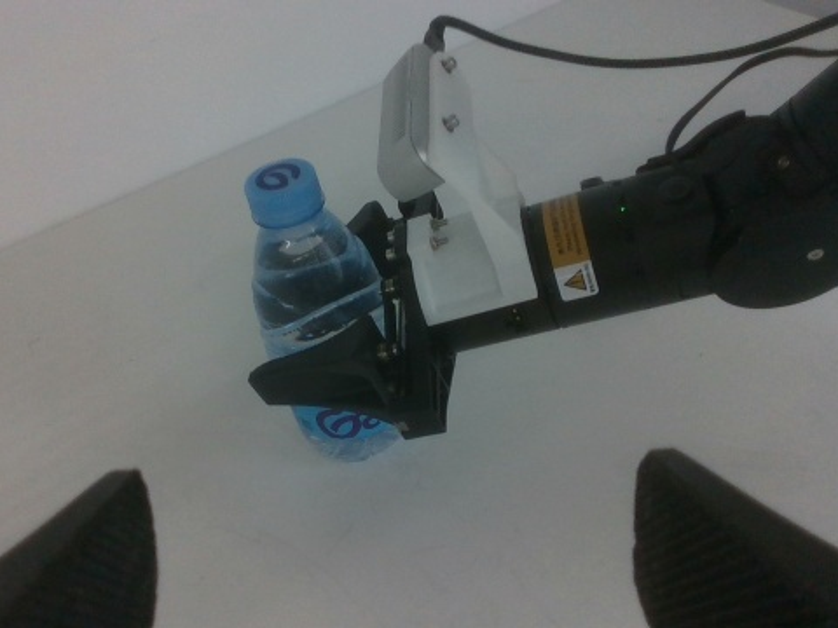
- fingertip-to-bottle lateral offset: 0.03 m left
